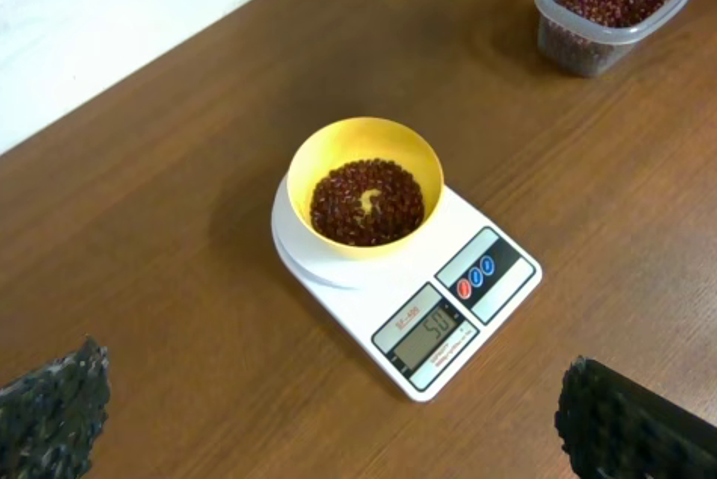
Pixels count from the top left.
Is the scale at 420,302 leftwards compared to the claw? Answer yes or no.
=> no
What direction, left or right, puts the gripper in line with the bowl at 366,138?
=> right
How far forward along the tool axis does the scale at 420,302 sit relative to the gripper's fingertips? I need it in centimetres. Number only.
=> 24.6
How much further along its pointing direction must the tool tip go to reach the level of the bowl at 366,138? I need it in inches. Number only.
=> 13.0
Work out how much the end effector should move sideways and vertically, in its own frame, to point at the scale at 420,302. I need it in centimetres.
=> right: 6.2, down: 16.7
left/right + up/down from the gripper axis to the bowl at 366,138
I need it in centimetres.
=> right: 2.0, down: 5.8
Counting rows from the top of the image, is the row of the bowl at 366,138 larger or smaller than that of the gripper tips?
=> smaller
